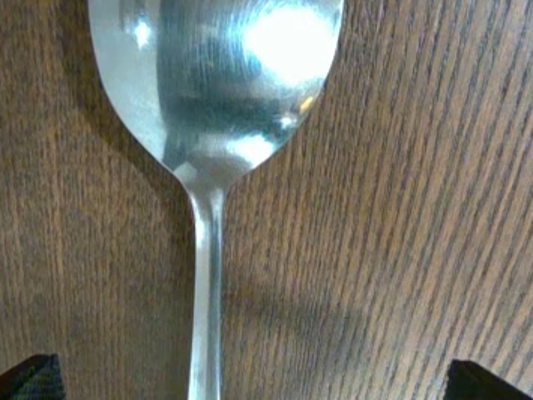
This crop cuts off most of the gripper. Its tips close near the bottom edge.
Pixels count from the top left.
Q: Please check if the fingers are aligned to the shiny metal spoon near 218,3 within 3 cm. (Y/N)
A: N
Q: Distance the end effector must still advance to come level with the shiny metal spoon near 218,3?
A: about 1.5 cm
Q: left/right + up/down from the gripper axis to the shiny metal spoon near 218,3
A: left by 0.5 cm, up by 6.8 cm
